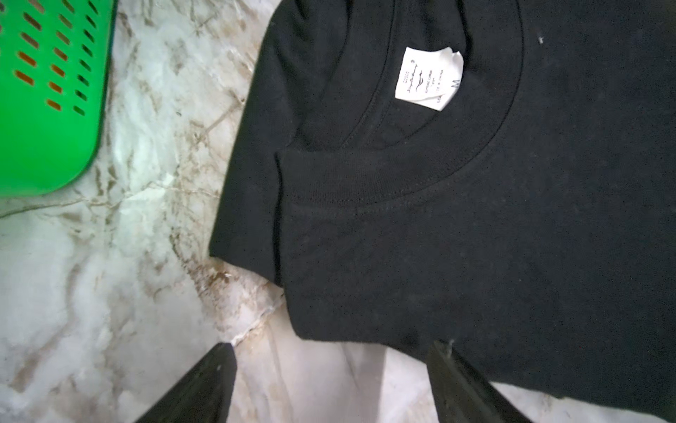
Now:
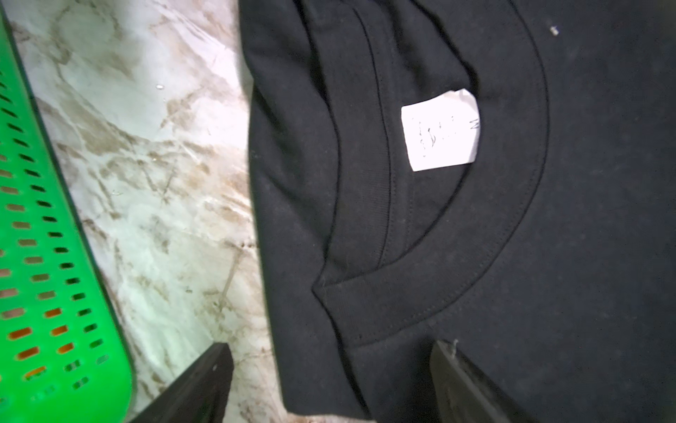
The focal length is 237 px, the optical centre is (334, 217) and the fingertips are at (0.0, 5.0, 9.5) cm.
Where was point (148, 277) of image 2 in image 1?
[149, 85]
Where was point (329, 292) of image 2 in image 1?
[288, 154]
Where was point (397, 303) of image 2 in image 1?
[339, 184]
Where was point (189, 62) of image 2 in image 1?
out of view
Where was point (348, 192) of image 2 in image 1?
[336, 84]
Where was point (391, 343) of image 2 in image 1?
[321, 212]
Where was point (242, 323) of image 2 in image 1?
[210, 162]
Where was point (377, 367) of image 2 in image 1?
[302, 226]
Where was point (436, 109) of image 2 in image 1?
[432, 60]
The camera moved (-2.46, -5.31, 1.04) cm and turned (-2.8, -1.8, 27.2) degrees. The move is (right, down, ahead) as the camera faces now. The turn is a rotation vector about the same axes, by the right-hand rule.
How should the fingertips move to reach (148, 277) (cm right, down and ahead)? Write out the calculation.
In image 1: (149, 85)
Lens distortion: small, but non-square pixels can throw off triangulation
Depth by eye ≈ 12.9 cm
Right of the camera ≈ -10.2 cm
Down from the camera ≈ 3.1 cm
Offset = (right, down, depth) - fingertips = (-10.2, 3.1, 12.9) - (0.0, 5.0, 9.5) = (-10.2, -1.9, 3.4) cm
Would the fingertips close on that exact spot? no
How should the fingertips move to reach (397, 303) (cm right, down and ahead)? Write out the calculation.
In image 1: (339, 184)
Lens distortion: small
With the camera's turn undone = (339, 184) rotated by (2.8, 1.8, -27.2) degrees = (328, 172)
Parallax in y = 172 - 303 = -131 px
Pixels from centre = 172 - 217 = -45 px
Depth = (focal length · move down - pixels from centre · move ahead) / parallax = (237 · (-5.31) - (-45) · 1.04) / (-131) = (-1258.47 - (-46.8)) / (-131) = -1211.67 / (-131) = 9.2 cm
Right of the camera ≈ 2.5 cm
Down from the camera ≈ 3.1 cm
Offset = (right, down, depth) - fingertips = (2.5, 3.1, 9.2) - (0.0, 5.0, 9.5) = (2.5, -1.9, -0.3) cm
Would the fingertips close on that exact spot? no
